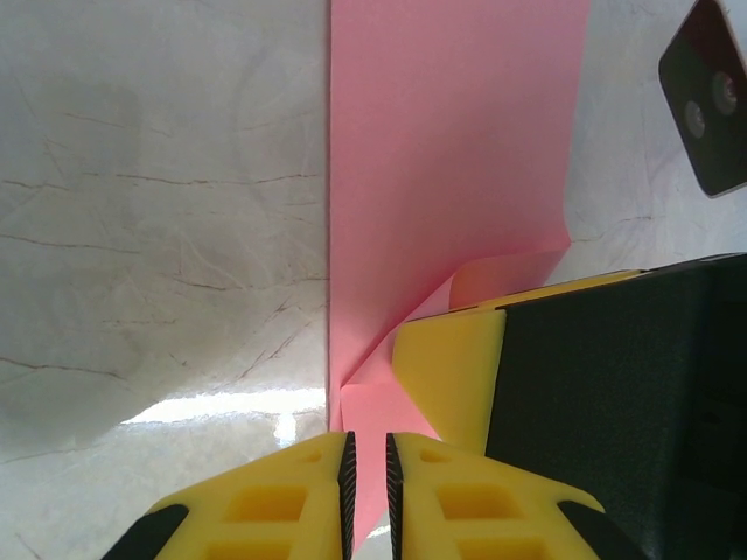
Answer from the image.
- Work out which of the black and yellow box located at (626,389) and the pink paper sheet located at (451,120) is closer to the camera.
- The black and yellow box.
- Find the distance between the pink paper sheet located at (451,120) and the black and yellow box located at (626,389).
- 8.3 centimeters.
